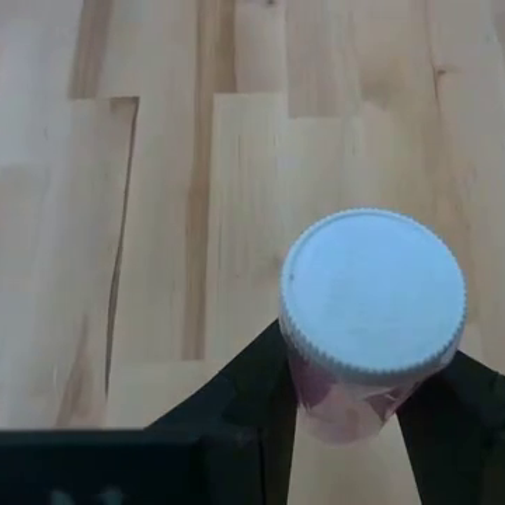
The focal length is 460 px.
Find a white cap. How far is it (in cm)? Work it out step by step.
Location: (373, 282)
Edges: (281, 297), (465, 297)
Size in pixels = 465 - 281 = 184 px
Physical size ~ 2.7 cm
Distance from the camera = focal length * physical size / size in pixels = 460 * 2.7 / 184 = 6.8 cm
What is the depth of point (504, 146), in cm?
25.3
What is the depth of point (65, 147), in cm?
25.2
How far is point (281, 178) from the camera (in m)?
0.245
